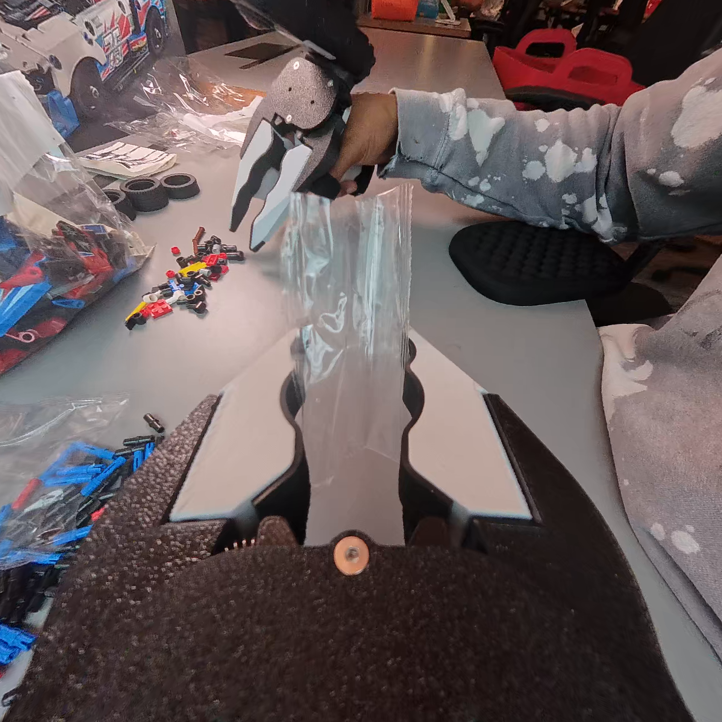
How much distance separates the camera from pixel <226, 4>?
It's about 2.638 m away.

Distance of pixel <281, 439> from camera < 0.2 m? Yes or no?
yes

